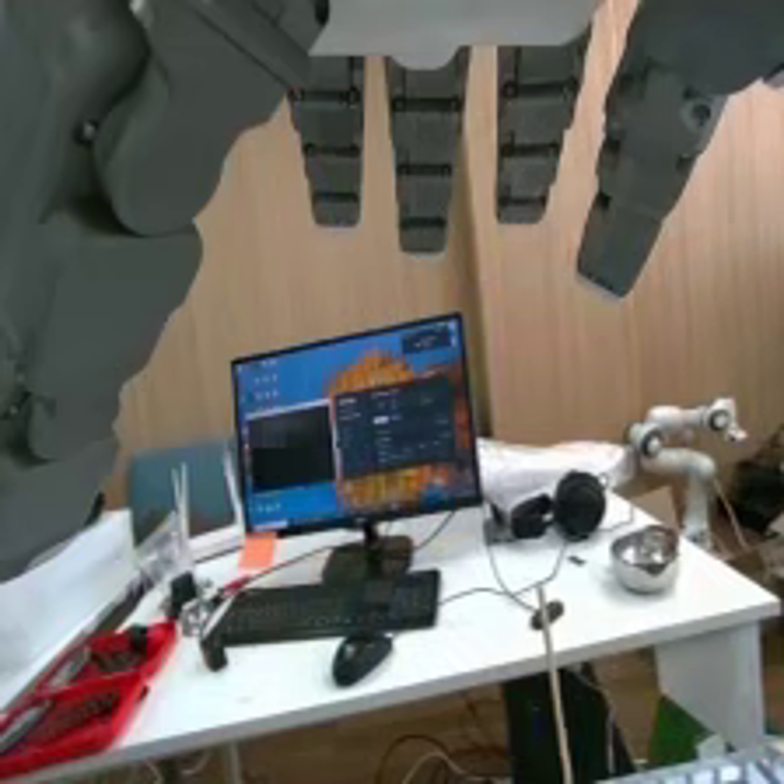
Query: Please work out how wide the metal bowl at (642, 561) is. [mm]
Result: It's about 103 millimeters across.
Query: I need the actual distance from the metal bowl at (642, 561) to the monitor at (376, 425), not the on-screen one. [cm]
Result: Estimated: 56 centimeters.
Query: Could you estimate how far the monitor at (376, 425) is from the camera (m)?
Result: The depth is 1.09 meters.
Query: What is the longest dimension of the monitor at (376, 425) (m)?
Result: close to 0.54 meters
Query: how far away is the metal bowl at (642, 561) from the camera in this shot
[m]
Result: Around 0.81 meters.
